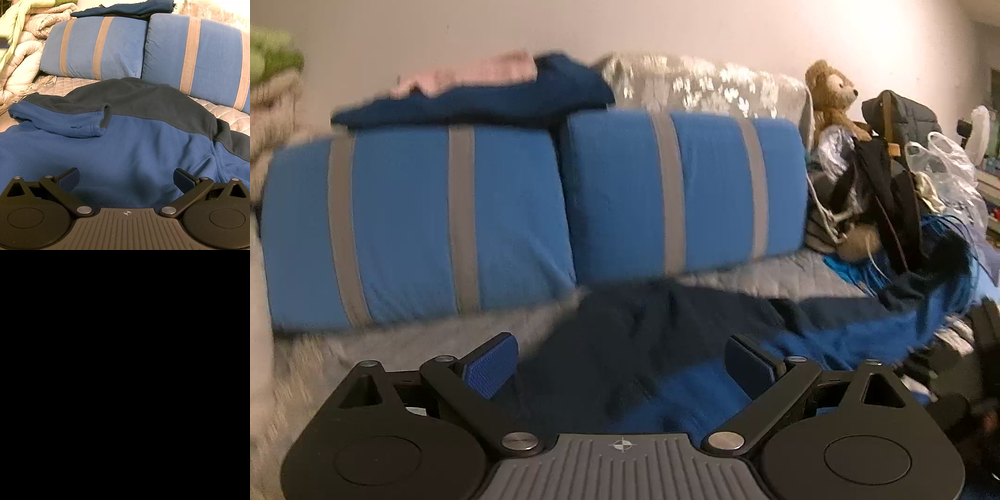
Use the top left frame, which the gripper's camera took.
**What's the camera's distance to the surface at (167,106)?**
Approximately 34.3 centimetres

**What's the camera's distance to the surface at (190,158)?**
Approximately 23.5 centimetres

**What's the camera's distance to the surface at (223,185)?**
Approximately 7.2 centimetres

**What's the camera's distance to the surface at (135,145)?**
Approximately 27.7 centimetres

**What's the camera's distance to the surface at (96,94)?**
Approximately 39.8 centimetres

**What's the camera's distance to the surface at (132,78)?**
Approximately 46.0 centimetres

